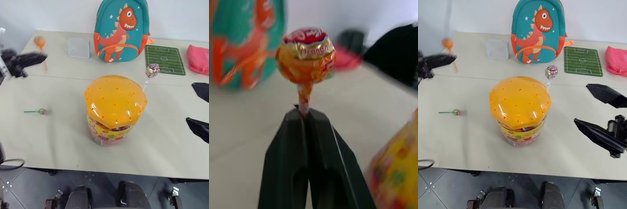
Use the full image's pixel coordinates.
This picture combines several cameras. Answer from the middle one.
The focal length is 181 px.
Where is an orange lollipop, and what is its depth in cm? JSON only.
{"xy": [306, 54], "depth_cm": 8.4}
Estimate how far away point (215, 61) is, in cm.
37.0
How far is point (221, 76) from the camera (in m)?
0.381
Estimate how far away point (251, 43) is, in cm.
39.3
